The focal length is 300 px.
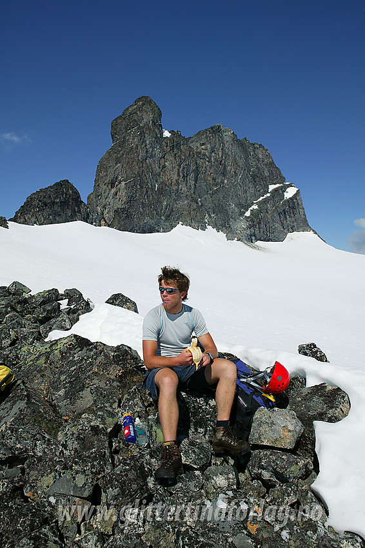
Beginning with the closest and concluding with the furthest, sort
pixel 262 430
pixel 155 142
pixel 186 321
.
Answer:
pixel 262 430 < pixel 186 321 < pixel 155 142

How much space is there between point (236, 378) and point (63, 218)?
183ft

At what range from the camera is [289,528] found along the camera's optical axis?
253 cm

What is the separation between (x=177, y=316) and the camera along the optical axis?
3877mm

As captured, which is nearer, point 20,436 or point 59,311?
point 20,436

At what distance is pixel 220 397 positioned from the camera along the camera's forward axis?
334 cm

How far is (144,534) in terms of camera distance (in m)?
2.48

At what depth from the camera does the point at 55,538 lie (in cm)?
244

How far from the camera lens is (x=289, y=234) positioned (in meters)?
67.7

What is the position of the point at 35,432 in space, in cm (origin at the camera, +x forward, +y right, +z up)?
(342, -166, -180)

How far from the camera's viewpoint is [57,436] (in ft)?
11.8

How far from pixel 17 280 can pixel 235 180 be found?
62.1 m

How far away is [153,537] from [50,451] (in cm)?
141

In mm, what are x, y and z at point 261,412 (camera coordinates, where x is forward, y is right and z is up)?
(3400, 891, -1567)

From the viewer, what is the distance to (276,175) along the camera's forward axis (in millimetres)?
77625

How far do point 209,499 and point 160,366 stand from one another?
135 centimetres

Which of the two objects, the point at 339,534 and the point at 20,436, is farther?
the point at 20,436

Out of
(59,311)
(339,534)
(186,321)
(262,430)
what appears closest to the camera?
(339,534)

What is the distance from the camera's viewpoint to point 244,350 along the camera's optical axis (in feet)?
17.0

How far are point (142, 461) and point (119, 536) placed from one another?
0.60 m

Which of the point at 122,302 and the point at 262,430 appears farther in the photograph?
the point at 122,302

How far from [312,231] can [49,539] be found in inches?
2917

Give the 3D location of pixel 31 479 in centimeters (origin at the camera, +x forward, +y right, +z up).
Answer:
(286, -143, -195)
